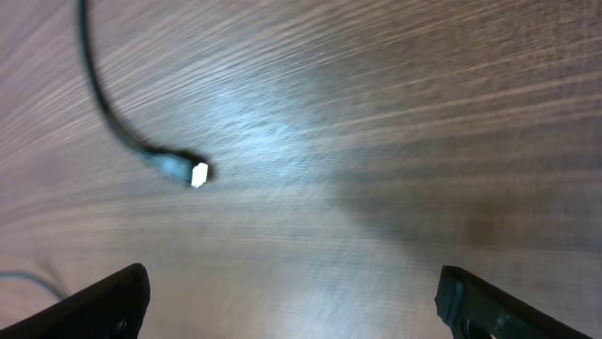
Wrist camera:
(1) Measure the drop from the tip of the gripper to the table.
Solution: I'd estimate 42 millimeters.
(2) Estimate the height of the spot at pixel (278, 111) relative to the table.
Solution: It's 0 millimeters up.
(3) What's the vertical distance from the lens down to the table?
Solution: The camera is at 114 millimeters.
